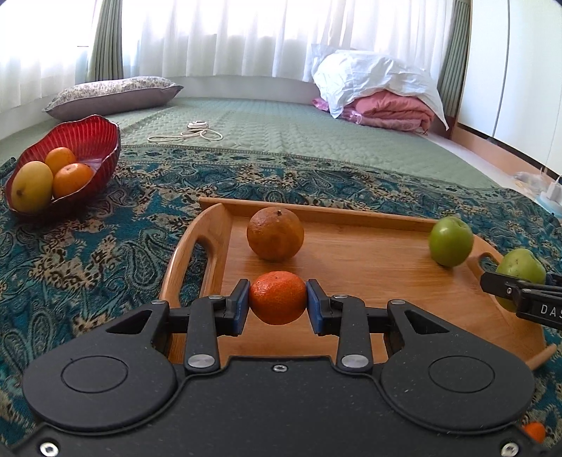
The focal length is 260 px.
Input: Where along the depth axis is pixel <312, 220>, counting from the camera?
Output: around 312 mm
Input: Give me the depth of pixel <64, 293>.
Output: around 172 mm
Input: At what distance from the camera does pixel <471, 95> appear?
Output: around 1148 mm
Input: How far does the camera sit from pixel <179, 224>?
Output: around 285 mm
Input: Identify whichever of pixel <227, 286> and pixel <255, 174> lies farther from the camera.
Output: pixel <255, 174>
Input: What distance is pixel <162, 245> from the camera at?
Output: around 247 mm
